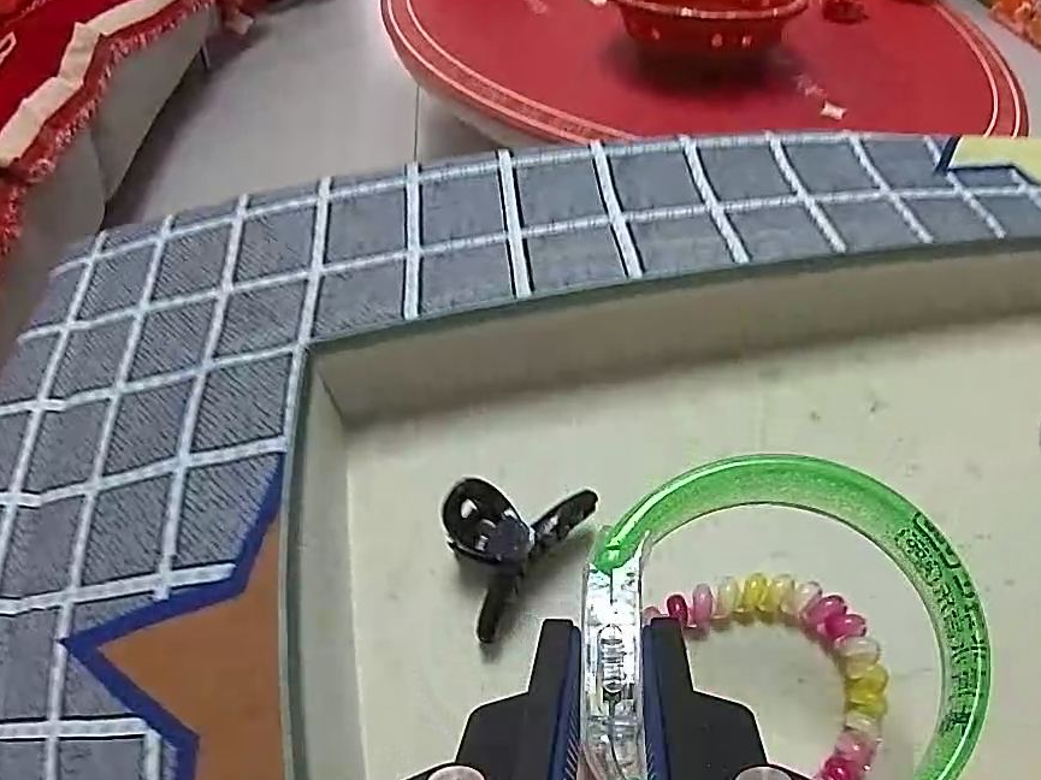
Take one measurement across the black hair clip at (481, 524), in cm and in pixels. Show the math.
Actual span ~ 2.5 cm
Edge pixels: (446, 498), (533, 564)
Apparent span = sqrt((533 - 446)**2 + (564 - 498)**2) = 109 px
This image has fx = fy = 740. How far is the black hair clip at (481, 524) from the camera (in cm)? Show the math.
Depth = focal length * actual span / apparent span = 740 * 2.5 / 109 = 17.0 cm
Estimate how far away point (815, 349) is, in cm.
22.5
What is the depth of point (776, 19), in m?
0.52
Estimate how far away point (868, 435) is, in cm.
20.6
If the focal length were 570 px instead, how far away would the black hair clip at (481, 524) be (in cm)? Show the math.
Depth = focal length * actual span / apparent span = 570 * 2.5 / 109 = 13.1 cm
